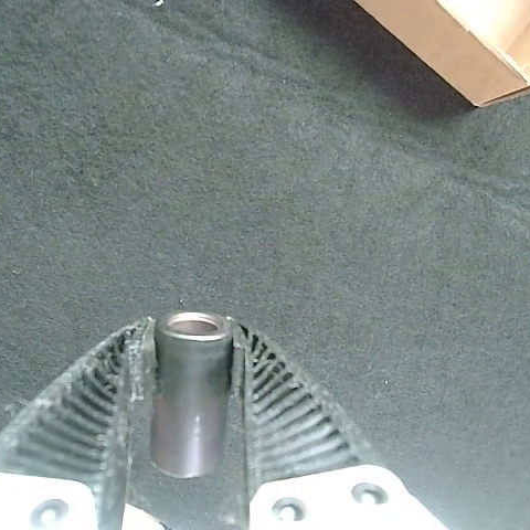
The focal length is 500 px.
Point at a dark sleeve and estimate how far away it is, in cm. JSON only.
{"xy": [191, 399], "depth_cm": 12.7}
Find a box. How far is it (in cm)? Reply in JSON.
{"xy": [470, 45], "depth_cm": 21.4}
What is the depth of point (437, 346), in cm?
24.8
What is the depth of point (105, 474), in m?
0.088
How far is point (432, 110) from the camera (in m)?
0.248
